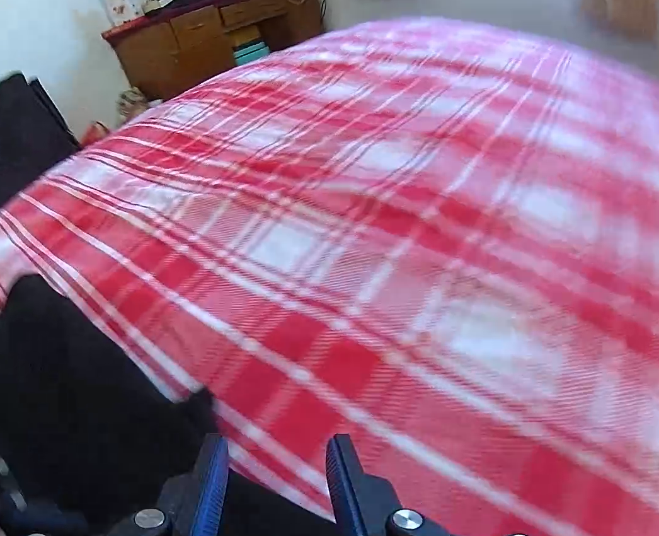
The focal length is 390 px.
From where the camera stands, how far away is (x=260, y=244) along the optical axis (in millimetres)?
305

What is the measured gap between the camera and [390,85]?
0.55 metres

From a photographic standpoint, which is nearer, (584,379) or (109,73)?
(584,379)

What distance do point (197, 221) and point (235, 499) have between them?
0.25 metres

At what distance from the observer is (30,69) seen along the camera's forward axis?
4.431 ft

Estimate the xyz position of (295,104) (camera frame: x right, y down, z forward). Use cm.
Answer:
(-4.0, -23.5, 51.9)

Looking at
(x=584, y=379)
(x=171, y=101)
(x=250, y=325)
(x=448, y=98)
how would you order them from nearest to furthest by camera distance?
(x=584, y=379) → (x=250, y=325) → (x=448, y=98) → (x=171, y=101)

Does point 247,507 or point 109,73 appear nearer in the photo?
point 247,507

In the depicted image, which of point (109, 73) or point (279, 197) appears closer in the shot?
point (279, 197)

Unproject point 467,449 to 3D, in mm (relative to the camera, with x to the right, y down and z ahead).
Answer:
(74, 88, 174)

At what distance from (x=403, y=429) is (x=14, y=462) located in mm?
254

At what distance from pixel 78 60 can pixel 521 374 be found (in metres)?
2.28

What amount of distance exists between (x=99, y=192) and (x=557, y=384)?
0.49 metres

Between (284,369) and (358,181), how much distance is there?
0.20m

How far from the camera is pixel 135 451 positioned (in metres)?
0.18

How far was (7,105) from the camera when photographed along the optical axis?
127.6 centimetres

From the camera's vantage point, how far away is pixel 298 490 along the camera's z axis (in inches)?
6.57

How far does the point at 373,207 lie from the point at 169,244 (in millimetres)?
178

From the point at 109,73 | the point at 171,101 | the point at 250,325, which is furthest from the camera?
the point at 109,73

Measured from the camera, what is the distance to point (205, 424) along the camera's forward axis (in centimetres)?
18.8

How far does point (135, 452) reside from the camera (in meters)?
0.18

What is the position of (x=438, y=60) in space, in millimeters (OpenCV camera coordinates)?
(218, -405, 655)

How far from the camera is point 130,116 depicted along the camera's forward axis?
173.8cm
